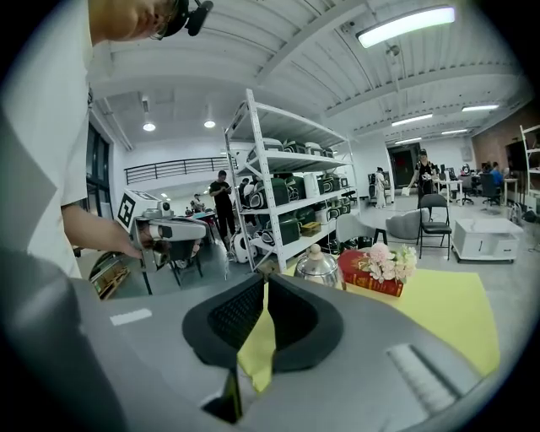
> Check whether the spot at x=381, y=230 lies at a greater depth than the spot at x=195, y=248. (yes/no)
yes
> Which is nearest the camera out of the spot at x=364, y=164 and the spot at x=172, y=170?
the spot at x=364, y=164
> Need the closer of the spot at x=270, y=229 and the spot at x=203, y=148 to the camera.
the spot at x=270, y=229
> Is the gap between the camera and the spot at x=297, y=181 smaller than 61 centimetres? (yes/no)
no
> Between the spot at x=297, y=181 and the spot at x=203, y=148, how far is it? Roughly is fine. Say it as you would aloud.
six hundred eighty centimetres
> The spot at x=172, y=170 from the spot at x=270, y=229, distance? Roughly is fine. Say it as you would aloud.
six hundred eighty-four centimetres
